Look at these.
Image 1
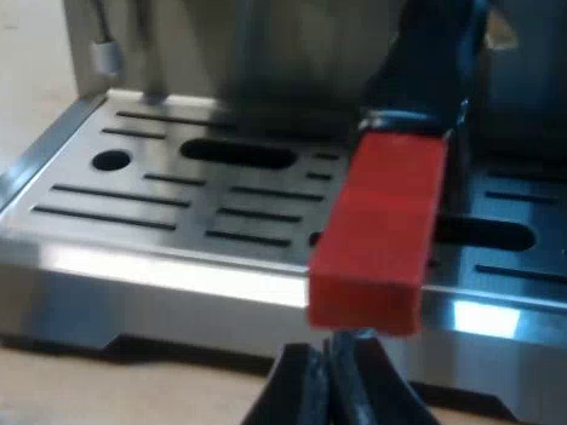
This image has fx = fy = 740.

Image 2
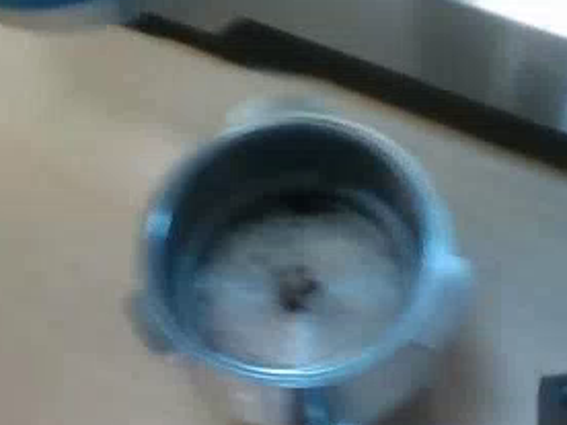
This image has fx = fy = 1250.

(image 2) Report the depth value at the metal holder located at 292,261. 26.2 cm.
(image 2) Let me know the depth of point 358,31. 31.6 cm.
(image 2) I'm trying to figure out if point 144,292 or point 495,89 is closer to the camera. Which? Point 144,292.
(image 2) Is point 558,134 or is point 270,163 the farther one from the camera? Point 558,134.
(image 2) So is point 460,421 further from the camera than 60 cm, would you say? No.
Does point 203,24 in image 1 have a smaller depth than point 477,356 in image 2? No.
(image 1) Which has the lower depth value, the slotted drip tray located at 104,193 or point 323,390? Point 323,390.
